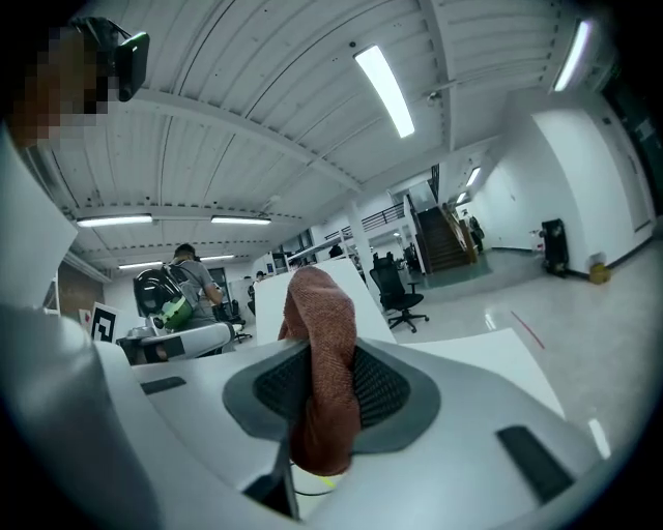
- How far are pixel <372, 290> and pixel <309, 204> from each other? Report lengths in m. No need to be exact. Leave out the unit.
= 2.5
- Please identify which of pixel <242, 180> and pixel <454, 293> is nearest the camera.
= pixel <242, 180>
- Let me know the depth of pixel <332, 171>. Report lengths in m. No need to be exact. Leave out the unit.
= 2.4
- What depth does the camera see pixel <440, 246> at? Report lengths in m. No need to be exact. Leave out the unit.
= 4.3
- What's the camera's distance to pixel <309, 204>? Report lengths in m. No need to be exact. Leave out the unit.
= 3.7
- Pixel <372, 290> is how far from the camera? Report lengths in m. No need to be exact. Leave out the unit.
= 3.2
- What's the 3D distance pixel <440, 246> to pixel <332, 171>? Report lengths in m. No need to be exact. Leave out the unit.
= 4.0
